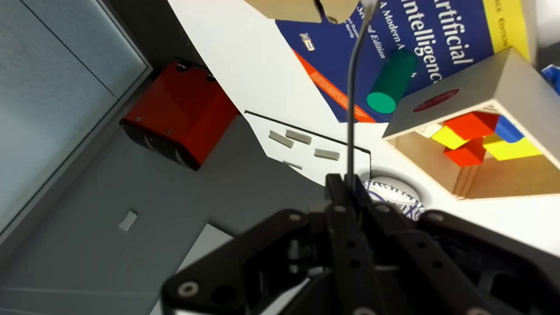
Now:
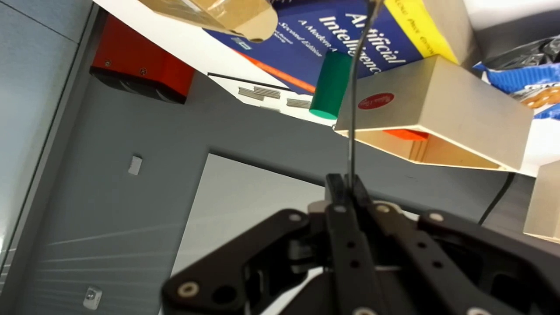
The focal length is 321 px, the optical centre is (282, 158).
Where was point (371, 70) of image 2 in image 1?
[431, 77]
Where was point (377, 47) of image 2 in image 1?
[448, 39]
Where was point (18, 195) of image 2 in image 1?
out of view
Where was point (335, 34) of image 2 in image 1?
[410, 21]
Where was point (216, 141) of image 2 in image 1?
[217, 213]
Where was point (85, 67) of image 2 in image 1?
[116, 119]
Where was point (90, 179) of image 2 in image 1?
[76, 225]
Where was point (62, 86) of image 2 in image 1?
[88, 131]
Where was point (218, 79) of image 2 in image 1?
[253, 119]
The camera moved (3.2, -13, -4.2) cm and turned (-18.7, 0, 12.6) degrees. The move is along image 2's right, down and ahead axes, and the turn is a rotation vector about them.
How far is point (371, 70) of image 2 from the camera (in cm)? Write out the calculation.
In image 1: (431, 77)
Lens distortion: small
With the camera's turn undone = (431, 77) rotated by (18.7, 0, -12.6) degrees = (419, -87)
Shift in y = -87 - 70 = -157 px
Pixels from centre = -87 - 158 = -245 px
Depth = (focal length × move down - pixels from centre × move ahead) / shift = (321 × (-13) - (-245) × (-4.2)) / (-157) = (-4173 - 1029) / (-157) = -5202 / (-157) = 33.1 cm
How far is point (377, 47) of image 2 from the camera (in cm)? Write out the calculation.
In image 1: (448, 39)
Lens distortion: small
With the camera's turn undone = (448, 39) rotated by (18.7, 0, -12.6) degrees = (436, -147)
Shift in y = -147 - 47 = -194 px
Pixels from centre = -147 - 158 = -305 px
Depth = (focal length × move down - pixels from centre × move ahead) / shift = (321 × (-13) - (-305) × (-4.2)) / (-194) = (-4173 - 1281) / (-194) = -5454 / (-194) = 28.1 cm
